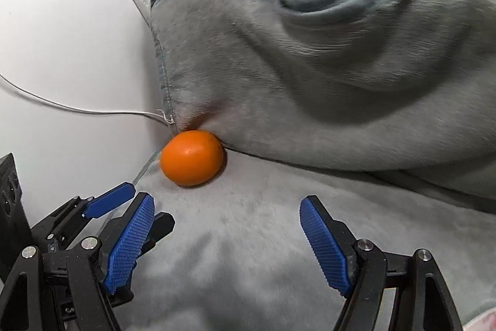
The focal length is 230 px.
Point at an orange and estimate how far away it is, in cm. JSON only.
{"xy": [191, 159], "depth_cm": 25.2}
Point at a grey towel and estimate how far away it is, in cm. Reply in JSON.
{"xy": [395, 72], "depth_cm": 11.1}
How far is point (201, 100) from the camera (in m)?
0.261
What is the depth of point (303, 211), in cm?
11.2
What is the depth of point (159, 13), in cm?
22.4
